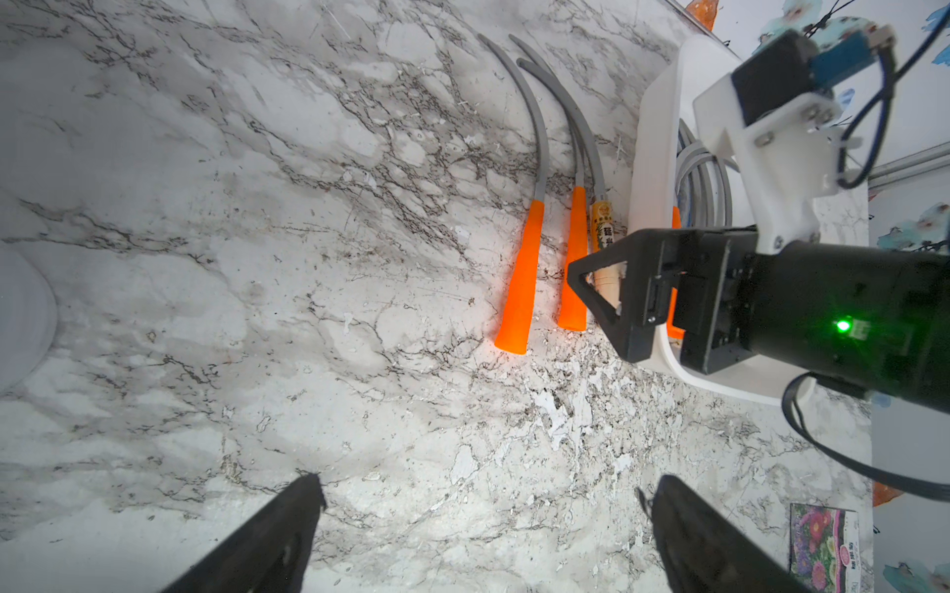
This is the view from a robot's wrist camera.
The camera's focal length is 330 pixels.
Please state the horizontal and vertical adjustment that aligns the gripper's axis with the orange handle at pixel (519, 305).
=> right by 3.7 cm, down by 5.1 cm
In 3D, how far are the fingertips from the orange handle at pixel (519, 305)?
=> roughly 21.5 cm
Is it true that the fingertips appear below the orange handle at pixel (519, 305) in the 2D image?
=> yes
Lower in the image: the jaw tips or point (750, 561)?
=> point (750, 561)
